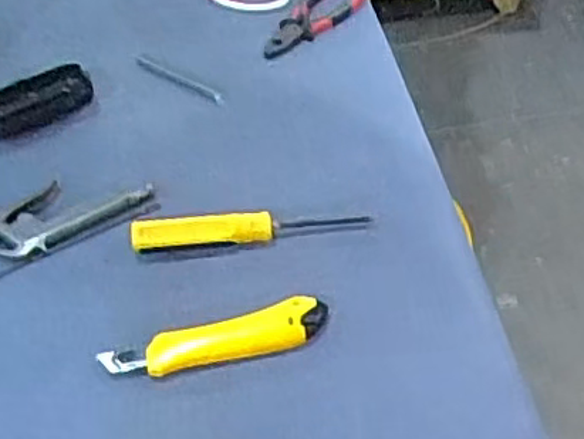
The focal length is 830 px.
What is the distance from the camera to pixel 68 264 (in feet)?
2.269

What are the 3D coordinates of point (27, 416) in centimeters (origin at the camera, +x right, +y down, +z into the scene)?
(-19.1, 14.3, 61.6)

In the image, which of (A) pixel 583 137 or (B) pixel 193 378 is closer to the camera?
(B) pixel 193 378

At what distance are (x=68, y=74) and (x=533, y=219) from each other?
1101mm

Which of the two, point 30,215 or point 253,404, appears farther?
point 30,215

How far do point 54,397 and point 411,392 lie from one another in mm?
262

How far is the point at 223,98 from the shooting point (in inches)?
32.83

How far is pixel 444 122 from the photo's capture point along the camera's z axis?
1890 mm

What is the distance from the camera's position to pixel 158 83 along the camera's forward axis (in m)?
0.851

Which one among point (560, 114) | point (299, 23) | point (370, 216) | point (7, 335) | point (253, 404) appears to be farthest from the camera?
point (560, 114)

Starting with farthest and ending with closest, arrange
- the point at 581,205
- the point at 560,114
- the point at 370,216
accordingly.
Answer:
the point at 560,114 → the point at 581,205 → the point at 370,216

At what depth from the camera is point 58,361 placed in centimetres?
64.3

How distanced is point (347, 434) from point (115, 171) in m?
0.321

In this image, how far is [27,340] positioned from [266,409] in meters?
0.201

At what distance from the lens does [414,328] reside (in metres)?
0.653

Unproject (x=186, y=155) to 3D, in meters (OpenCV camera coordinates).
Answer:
(-0.094, -0.057, 0.757)

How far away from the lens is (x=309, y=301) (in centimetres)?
64.3

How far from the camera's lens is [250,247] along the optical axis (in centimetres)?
69.7

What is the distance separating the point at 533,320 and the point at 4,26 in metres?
1.047

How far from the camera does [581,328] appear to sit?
1.500m

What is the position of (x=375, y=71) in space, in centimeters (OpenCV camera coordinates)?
(8.9, -15.6, 88.1)

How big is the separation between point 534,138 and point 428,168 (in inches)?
45.22

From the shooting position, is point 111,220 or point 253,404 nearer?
point 253,404
